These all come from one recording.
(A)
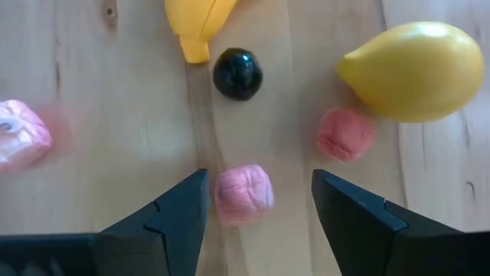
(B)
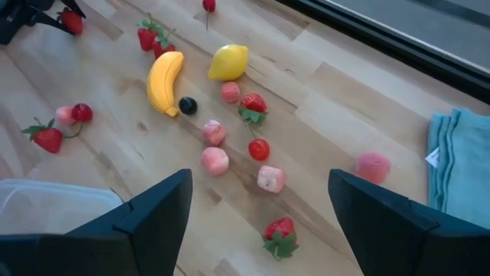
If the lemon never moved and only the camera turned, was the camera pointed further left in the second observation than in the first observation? no
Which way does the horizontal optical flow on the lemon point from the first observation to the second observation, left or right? left
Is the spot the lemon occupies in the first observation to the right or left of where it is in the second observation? right
